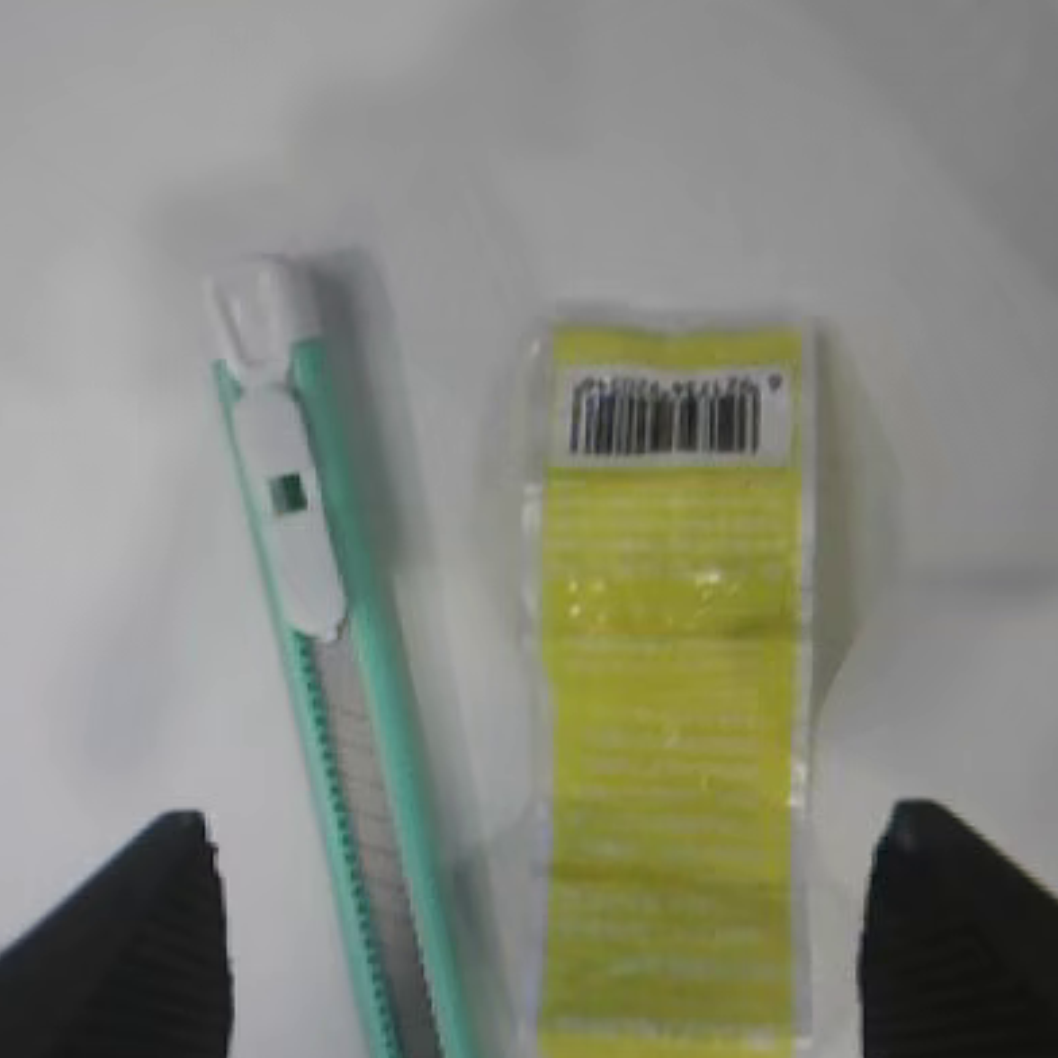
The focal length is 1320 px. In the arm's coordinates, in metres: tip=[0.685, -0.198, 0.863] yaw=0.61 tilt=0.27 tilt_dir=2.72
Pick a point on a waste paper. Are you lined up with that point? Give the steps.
Waste paper: at (670, 784)
Where the gripper would land: (586, 677)
Offset right in the image ≈ 0.011 m
Offset up in the image ≈ -0.016 m
Image right, in the arm's axes = (cos(yaw), sin(yaw)) = (cos(0.61), sin(0.61)) = (0.820, 0.573)
Image up, in the arm's axes = (-sin(yaw), cos(yaw)) = (-0.573, 0.820)
Move = offset right × image right + offset up × image up = 0.011 × (0.820, 0.573) + (-0.016) × (-0.573, 0.820) = (0.018, -0.007) m
Goal = tip + move = (0.685, -0.198) + (0.018, -0.007) = (0.703, -0.205) m
Length of the move = √(0.018² + (-0.007)²) = 0.019 m
Lined up (within 0.02 m)? 0.019 < 0.02, so yes
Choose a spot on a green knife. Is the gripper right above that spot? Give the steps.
Green knife: at (341, 713)
Where the gripper would land: (586, 677)
Offset right in the image ≈ -0.035 m
Offset up in the image ≈ -0.008 m
Image right, in the arm's axes = (cos(yaw), sin(yaw)) = (cos(0.61), sin(0.61)) = (0.820, 0.573)
Image up, in the arm's axes = (-sin(yaw), cos(yaw)) = (-0.573, 0.820)
Move = offset right × image right + offset up × image up = -0.035 × (0.820, 0.573) + (-0.008) × (-0.573, 0.820) = (-0.024, -0.027) m
Goal = tip + move = (0.685, -0.198) + (-0.024, -0.027) = (0.661, -0.225) m
Length of the move = √((-0.024)² + (-0.027)²) = 0.036 m
Lined up (within 0.02 m)? 0.036 ≥ 0.02, so no
